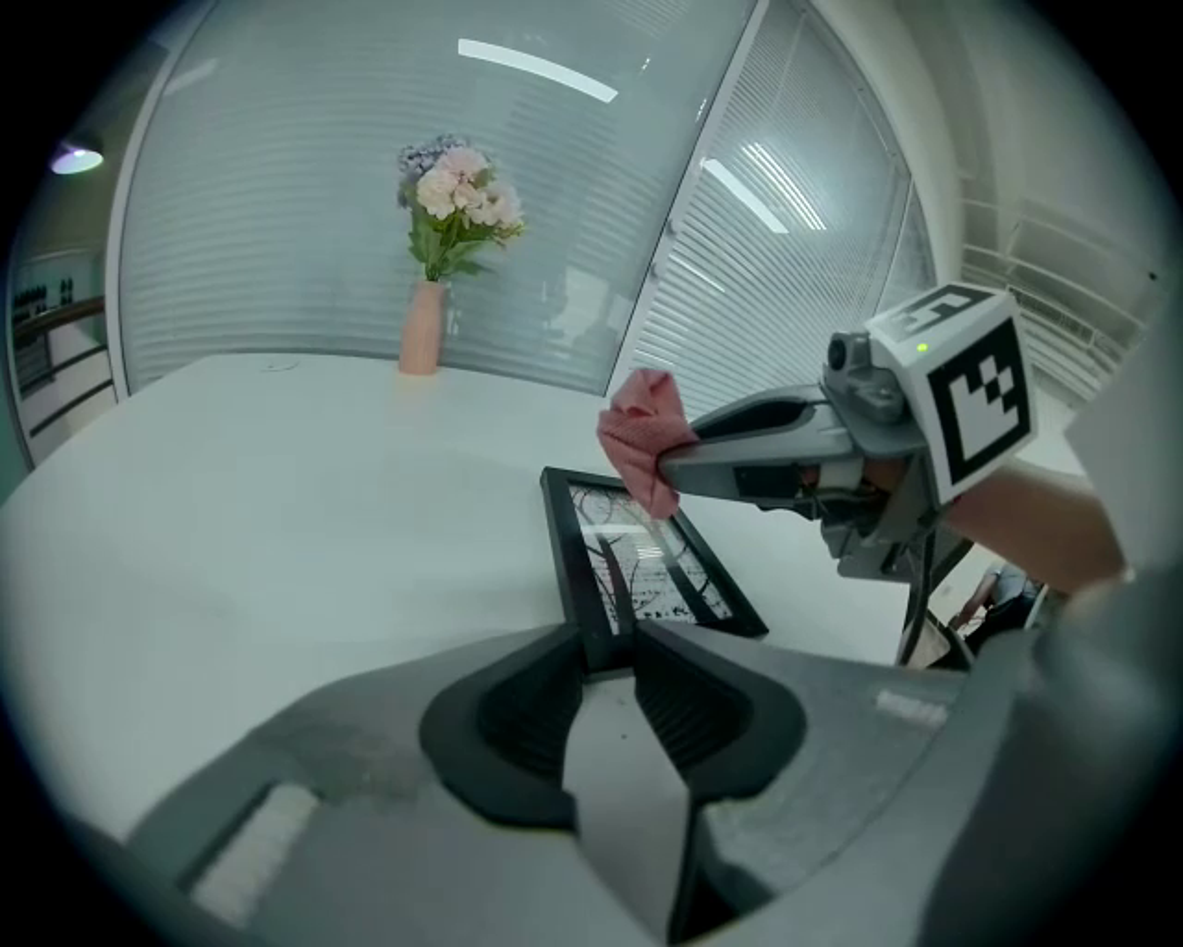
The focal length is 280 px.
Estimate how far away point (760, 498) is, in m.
0.13
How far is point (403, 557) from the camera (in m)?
0.12
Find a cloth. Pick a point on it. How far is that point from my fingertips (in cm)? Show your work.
Where the fingertips would meet: at (615, 604), depth ≈ 11.0 cm
Cloth: at (642, 439), depth ≈ 15.7 cm
Ahead = object depth − fingertip depth = 15.7 − 11.0 = 4.7 cm
Right of the fingertips ≈ 1.8 cm
Down from the fingertips ≈ -7.4 cm
Total distance = √(ahead² + right² + down²) = √(4.7² + 1.8² + (-7.4)²) = 8.9 cm
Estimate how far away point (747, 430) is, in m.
0.16
